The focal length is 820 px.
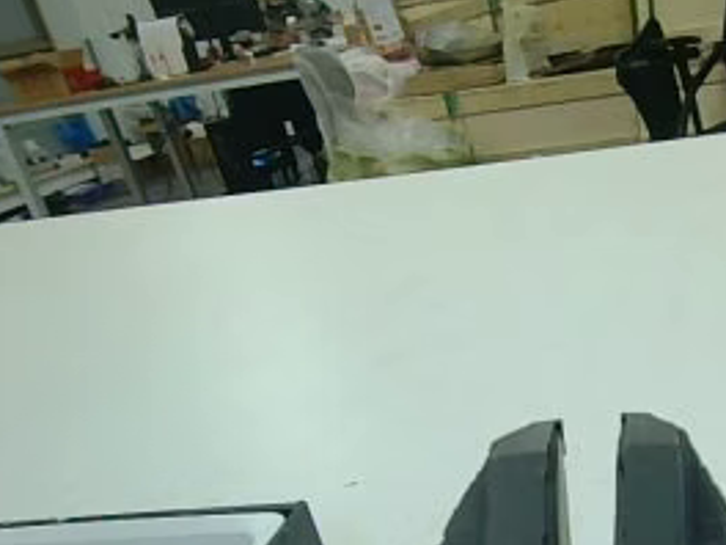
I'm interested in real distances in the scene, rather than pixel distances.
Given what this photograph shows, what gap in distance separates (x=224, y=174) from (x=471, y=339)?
3795 mm

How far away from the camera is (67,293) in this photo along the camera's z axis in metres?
0.589

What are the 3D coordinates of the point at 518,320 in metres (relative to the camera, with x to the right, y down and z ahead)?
(0.064, 0.018, 0.353)

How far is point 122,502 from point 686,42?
2328mm

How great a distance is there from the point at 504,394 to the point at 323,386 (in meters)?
0.082

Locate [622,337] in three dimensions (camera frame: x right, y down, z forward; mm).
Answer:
(97, 21, 307)

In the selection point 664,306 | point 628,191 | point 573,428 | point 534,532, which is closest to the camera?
point 534,532

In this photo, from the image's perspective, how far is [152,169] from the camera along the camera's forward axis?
4325mm

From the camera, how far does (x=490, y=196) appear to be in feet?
1.914

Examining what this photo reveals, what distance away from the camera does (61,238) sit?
774 millimetres

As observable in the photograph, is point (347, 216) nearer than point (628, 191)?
No

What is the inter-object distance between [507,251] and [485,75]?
8.045 ft

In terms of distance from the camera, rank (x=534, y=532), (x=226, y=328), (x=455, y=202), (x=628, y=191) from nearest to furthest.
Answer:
(x=534, y=532)
(x=226, y=328)
(x=628, y=191)
(x=455, y=202)

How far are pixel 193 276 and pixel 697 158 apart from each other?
13.31 inches

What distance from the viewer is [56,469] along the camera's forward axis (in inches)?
12.67

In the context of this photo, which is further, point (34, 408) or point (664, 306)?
point (34, 408)

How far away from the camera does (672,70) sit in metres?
2.269

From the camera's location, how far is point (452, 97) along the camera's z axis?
2827mm

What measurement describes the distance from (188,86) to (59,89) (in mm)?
710

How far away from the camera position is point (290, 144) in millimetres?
3901

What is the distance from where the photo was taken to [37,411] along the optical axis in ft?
1.279

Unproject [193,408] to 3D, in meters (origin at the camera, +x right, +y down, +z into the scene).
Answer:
(-0.065, 0.054, 0.346)
